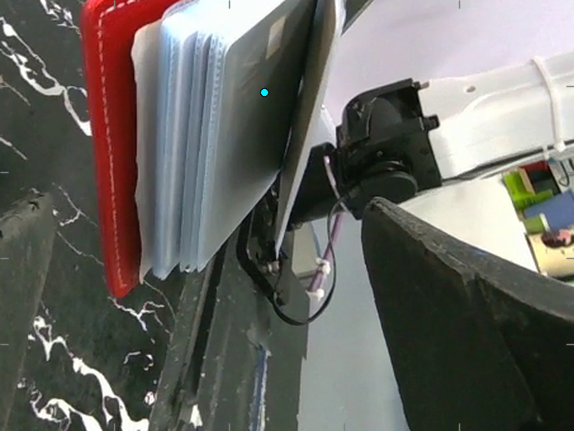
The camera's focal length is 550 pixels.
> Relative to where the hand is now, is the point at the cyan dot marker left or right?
right
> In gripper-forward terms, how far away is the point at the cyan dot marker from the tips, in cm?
3.0
